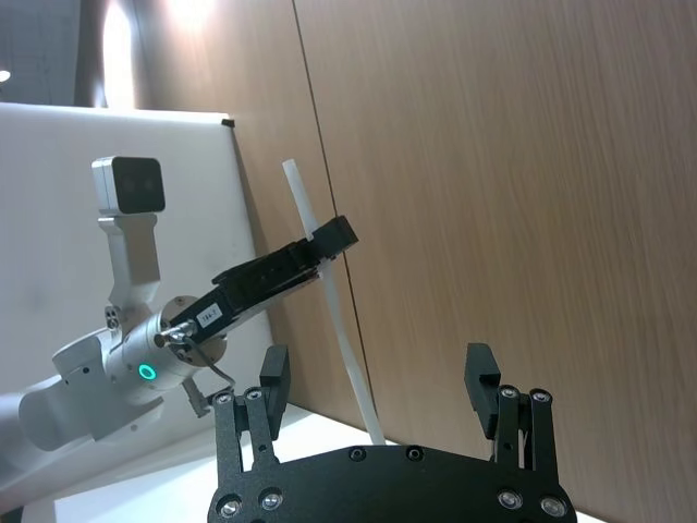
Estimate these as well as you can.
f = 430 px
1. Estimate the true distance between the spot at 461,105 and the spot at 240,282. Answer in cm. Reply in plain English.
Best guess: 35.3 centimetres.
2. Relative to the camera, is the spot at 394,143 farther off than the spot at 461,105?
Yes.
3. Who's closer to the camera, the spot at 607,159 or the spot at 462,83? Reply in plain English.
The spot at 607,159, I think.
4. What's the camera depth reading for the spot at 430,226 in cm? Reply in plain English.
Estimated at 54.5 centimetres.
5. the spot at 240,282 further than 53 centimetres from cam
No.
